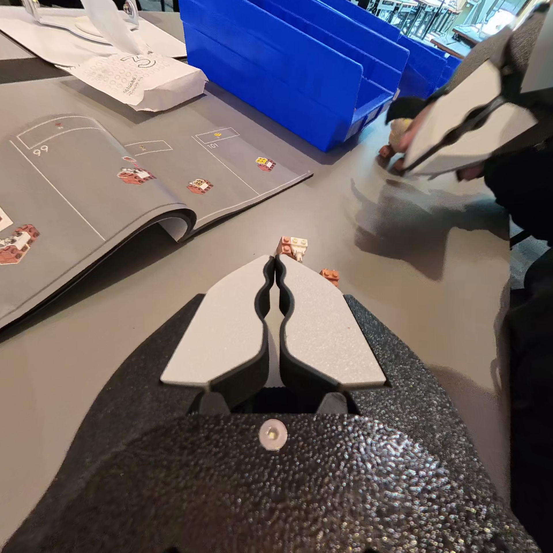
depth of the surface at [402, 175] relative to the surface at [32, 482], how much more
Measure in cm.
Answer:
26 cm
depth of the surface at [450, 221] relative to the surface at [133, 208], how much more
Measure in cm.
Answer:
17 cm
depth of the surface at [283, 9] relative to the surface at [249, 170], how much more
Measure in cm.
Answer:
14 cm
In this picture, how far from the camera is the surface at [361, 202], in cm?
Answer:
29 cm
Please compute the straight-line distance between the surface at [249, 170] and the surface at [32, 482]. Measure in cm.
Answer:
28 cm
